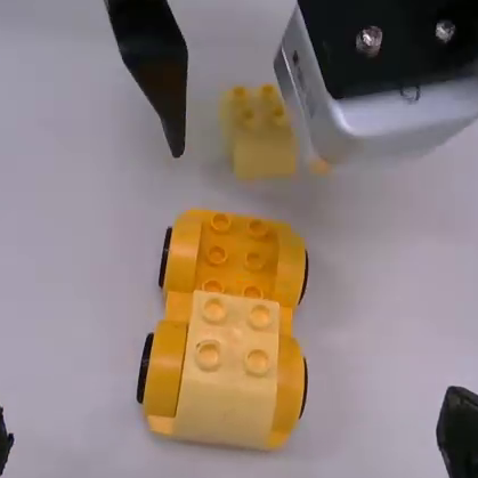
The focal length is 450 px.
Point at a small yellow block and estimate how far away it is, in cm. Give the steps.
Location: (261, 150)
Opposite edges: (248, 87), (269, 178)
Span in pixels = √((269 - 248)² + (178 - 87)²) = 93 px
Real span ≈ 4.9 cm
Distance = focal length × real span / span in pixels = 450 × 4.9 / 93 = 23.7 cm
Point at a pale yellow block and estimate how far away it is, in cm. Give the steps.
Location: (233, 366)
Opposite edges: (219, 443), (243, 297)
Span in pixels = √((243 - 219)² + (443 - 297)²) = 148 px
Real span ≈ 5.1 cm
Distance = focal length × real span / span in pixels = 450 × 5.1 / 148 = 15.5 cm
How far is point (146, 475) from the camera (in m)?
0.17
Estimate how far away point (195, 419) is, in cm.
14.9
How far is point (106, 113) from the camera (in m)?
0.25
